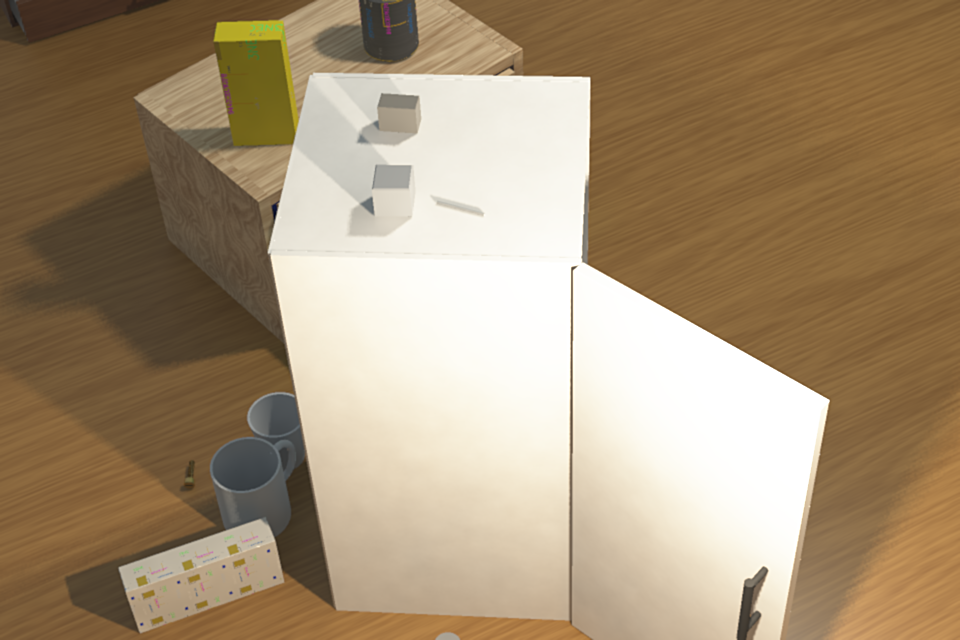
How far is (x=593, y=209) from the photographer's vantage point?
254.2 cm

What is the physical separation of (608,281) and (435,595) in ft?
2.03

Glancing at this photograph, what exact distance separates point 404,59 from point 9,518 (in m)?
0.85

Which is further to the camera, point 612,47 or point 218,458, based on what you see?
point 612,47

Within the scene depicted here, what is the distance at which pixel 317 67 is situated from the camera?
7.742 ft

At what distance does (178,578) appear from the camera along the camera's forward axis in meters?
1.99

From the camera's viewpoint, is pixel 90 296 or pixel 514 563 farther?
pixel 90 296

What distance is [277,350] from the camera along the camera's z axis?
2.36m

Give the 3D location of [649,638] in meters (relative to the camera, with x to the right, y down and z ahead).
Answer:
(0.199, 0.374, 1.903)

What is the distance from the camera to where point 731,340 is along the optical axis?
7.681 ft

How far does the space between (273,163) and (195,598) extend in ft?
1.96

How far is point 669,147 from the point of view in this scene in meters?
2.64

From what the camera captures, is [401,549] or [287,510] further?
[287,510]

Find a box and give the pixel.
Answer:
(202,574)

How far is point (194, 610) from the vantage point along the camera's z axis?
2050 mm

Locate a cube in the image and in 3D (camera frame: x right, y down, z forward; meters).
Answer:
(393, 190), at (-0.085, -0.128, 1.600)

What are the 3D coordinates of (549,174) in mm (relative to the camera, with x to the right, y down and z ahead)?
(71, -149, 1662)

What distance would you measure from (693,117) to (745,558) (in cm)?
118.1

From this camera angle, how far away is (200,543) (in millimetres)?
2018
